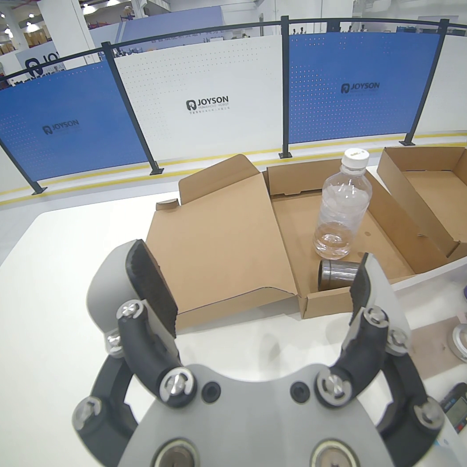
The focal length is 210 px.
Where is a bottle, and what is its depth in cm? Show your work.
Location: (346, 192)
Endpoints: (322, 197), (365, 210)
Span in the image = √((365 - 322)² + (210 - 197)²) = 45 px
True span ≈ 6.0 cm
Distance = focal length × true span / span in the image = 210 × 6.0 / 45 = 28.0 cm
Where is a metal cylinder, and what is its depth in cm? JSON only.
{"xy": [335, 274], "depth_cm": 29.6}
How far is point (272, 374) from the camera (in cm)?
26.3
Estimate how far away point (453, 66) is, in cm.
176.5
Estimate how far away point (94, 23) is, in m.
1.752
